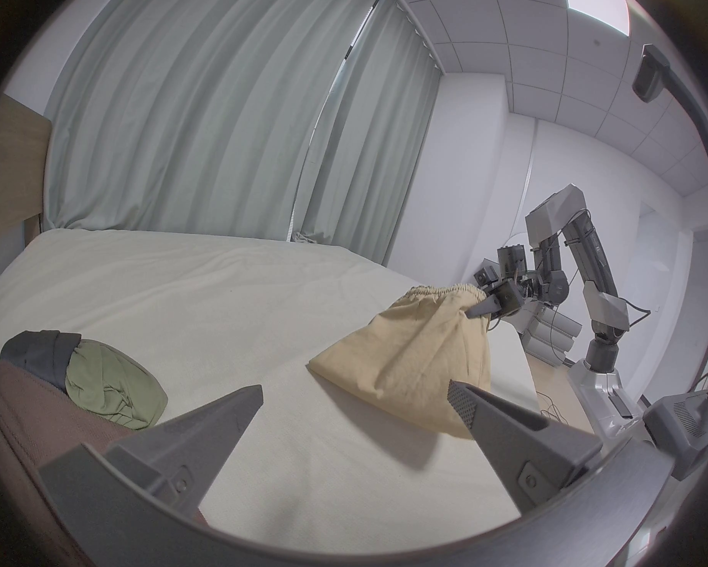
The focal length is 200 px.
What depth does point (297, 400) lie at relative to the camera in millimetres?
235

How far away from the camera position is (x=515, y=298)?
0.258 metres

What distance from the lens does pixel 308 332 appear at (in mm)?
391

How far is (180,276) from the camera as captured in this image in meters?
0.405

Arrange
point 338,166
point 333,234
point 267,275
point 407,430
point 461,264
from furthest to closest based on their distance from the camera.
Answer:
point 461,264
point 333,234
point 338,166
point 267,275
point 407,430

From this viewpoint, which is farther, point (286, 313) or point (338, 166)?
point (338, 166)

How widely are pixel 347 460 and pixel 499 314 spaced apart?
1.017 ft

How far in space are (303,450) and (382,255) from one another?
2.144 meters

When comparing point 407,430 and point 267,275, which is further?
point 267,275

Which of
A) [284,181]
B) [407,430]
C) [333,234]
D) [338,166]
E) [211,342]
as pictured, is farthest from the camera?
[333,234]

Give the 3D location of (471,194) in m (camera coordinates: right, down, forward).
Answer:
(1.255, -0.947, 1.833)

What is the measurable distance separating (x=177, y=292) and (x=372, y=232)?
179.3 cm

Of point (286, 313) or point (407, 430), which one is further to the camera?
point (286, 313)

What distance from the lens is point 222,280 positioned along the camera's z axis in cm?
46.9

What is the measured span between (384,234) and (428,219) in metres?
0.532

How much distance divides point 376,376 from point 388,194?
6.376 feet

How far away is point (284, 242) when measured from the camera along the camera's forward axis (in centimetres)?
127.1

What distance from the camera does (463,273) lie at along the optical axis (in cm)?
232.1

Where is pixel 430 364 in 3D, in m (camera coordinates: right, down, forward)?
(0.094, 0.098, 0.223)

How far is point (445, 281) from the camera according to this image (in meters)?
2.091

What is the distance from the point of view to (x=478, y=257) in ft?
7.502

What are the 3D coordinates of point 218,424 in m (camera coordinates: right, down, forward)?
(-0.049, 0.051, 0.053)

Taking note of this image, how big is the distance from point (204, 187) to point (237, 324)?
92.0 centimetres
